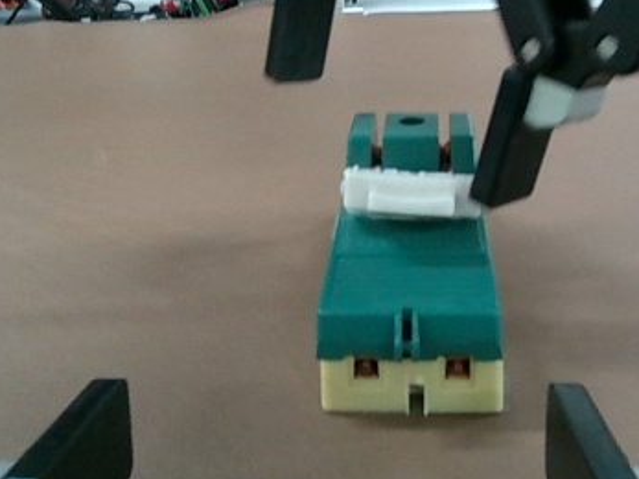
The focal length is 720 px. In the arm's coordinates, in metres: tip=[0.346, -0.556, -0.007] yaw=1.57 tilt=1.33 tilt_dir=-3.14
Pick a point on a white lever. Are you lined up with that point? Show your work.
White lever: at (409, 192)
Spot straight below the gripper: (339, 437)
Gap right in the picture ≈ 0.019 m
Gap up in the picture ≈ 0.041 m
Picture right, in the arm's axes = (cos(yaw), sin(yaw)) = (cos(1.57), sin(1.57)) = (0.001, 1.000)
Picture up, in the arm's axes = (-sin(yaw), cos(yaw)) = (-1.000, 0.001)
Move = gap right * picture right + gap up * picture up = 0.019 * (0.001, 1.000) + 0.041 * (-1.000, 0.001) = (-0.041, 0.019) m
Target = tip + move = (0.346, -0.556) + (-0.041, 0.019) = (0.305, -0.537) m
Distance to move = sqrt((-0.041)^2 + 0.019^2) = 0.045 m
Lined up (within 0.02 m)? 0.045 >= 0.02, so no
